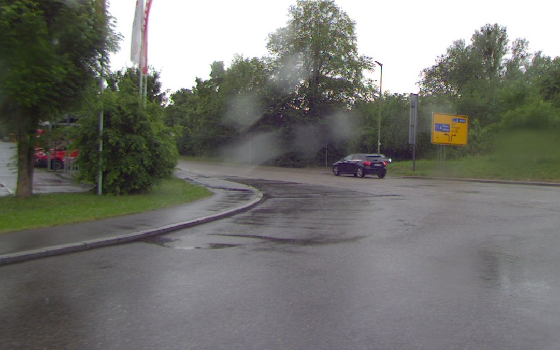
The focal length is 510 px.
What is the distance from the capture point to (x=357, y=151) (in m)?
73.4

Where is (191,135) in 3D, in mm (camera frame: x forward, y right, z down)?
(65033, -11001, -4789)

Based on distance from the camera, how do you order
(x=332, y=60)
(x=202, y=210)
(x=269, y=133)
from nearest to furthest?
(x=202, y=210) < (x=332, y=60) < (x=269, y=133)

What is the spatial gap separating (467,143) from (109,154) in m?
28.7

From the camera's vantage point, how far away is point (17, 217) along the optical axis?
30.7 ft

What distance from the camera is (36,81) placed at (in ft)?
37.2

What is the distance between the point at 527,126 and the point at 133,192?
30236 mm

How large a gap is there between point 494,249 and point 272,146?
4238 centimetres

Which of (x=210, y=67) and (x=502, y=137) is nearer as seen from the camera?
(x=502, y=137)

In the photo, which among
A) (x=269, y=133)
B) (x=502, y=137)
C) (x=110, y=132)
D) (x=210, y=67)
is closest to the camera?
(x=110, y=132)

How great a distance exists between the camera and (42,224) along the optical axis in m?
8.56

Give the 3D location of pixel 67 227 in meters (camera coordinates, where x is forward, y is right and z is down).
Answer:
(8.37, -3.34, 0.79)

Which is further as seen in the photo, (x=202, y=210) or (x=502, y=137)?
(x=502, y=137)

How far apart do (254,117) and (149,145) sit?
34.6 metres

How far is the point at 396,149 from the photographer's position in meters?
65.7

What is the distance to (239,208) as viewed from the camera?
39.9 feet

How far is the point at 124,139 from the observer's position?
14.9 metres

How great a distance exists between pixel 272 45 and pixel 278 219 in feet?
138

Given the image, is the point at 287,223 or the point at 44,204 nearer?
the point at 287,223

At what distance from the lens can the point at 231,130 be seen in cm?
5480

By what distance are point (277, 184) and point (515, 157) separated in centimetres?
2365

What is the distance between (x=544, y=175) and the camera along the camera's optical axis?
84.5ft

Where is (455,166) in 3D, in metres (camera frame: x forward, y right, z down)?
(31.48, 11.10, -0.51)
